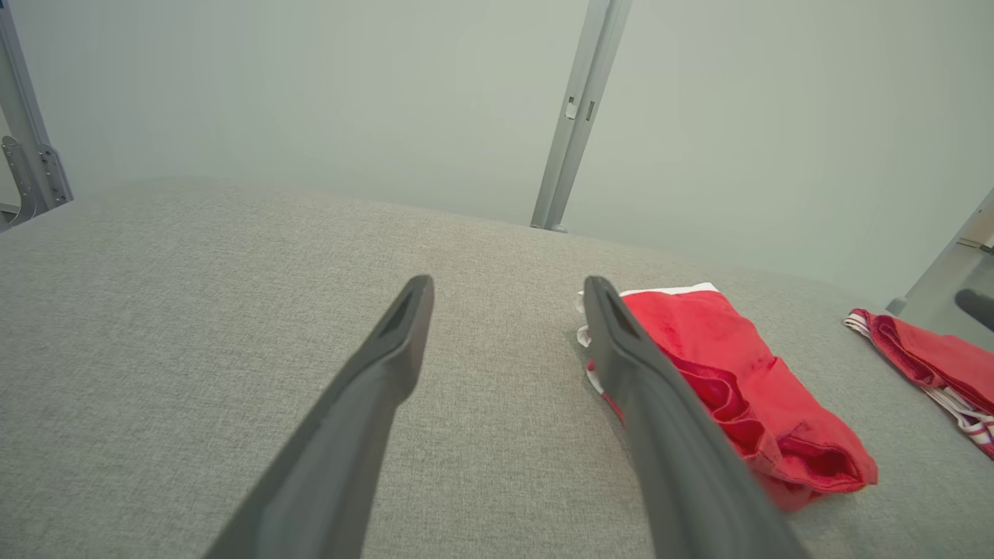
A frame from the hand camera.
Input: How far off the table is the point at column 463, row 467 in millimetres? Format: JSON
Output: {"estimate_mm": 0}
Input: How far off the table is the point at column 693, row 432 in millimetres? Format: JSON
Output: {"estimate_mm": 155}
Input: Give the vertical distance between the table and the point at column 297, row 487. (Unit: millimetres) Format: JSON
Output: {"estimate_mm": 148}
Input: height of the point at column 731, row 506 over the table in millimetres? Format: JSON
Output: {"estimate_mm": 156}
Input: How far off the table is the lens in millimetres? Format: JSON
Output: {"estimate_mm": 206}
